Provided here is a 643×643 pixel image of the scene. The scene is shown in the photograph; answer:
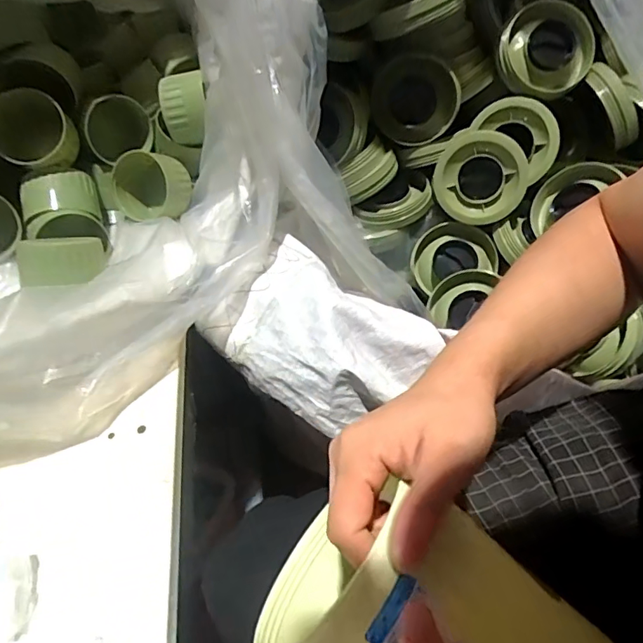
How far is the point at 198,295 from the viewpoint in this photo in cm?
57.4

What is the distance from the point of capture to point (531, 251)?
1.285 ft

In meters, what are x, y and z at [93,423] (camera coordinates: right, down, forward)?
(-0.241, 0.108, 0.527)

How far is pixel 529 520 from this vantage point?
1.212 ft

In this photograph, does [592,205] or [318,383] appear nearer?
[592,205]

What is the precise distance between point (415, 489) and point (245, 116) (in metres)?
0.491

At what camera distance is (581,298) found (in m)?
0.347

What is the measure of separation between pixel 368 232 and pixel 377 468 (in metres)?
0.617

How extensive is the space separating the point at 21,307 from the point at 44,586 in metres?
0.252

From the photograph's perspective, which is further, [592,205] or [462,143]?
[462,143]

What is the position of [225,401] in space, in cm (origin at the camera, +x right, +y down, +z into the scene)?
(-18.6, 15.5, 96.9)

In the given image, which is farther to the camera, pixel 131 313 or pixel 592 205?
pixel 131 313

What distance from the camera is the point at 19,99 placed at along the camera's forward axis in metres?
0.661

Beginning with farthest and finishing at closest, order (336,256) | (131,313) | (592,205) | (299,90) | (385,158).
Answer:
(385,158), (336,256), (299,90), (131,313), (592,205)

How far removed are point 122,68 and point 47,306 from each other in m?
0.479

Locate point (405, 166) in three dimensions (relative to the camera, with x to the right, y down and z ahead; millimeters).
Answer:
(139, -254, 818)

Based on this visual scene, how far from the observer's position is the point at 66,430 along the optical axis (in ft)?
1.693

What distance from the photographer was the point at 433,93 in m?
0.761

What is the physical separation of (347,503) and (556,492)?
20.6 centimetres

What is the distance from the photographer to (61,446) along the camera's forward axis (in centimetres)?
52.0

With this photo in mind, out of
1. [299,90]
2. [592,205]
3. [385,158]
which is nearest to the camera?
[592,205]

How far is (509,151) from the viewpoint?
750 millimetres

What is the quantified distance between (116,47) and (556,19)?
639mm
